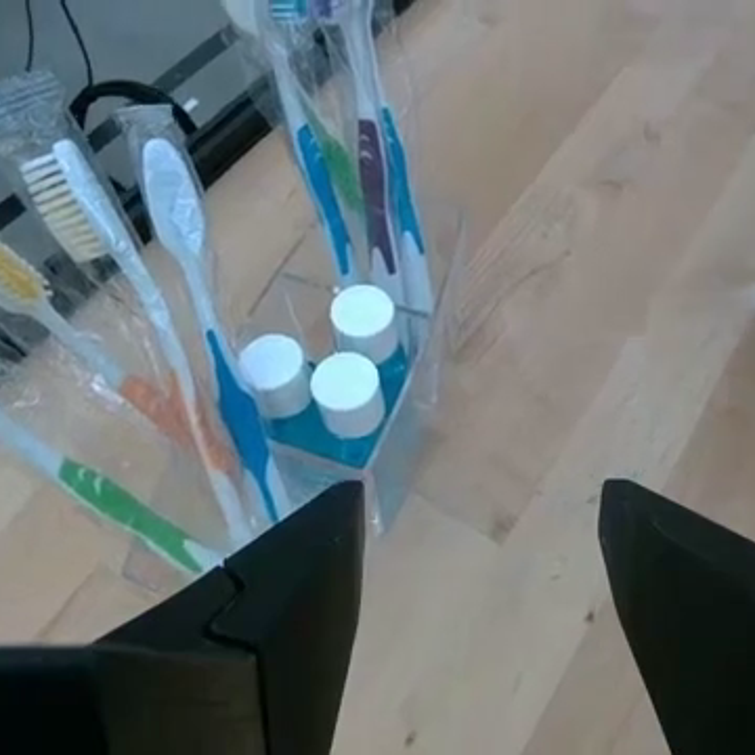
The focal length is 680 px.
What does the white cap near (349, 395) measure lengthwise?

2.8 centimetres

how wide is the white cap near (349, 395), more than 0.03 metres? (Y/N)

N

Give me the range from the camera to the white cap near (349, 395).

21.7 centimetres

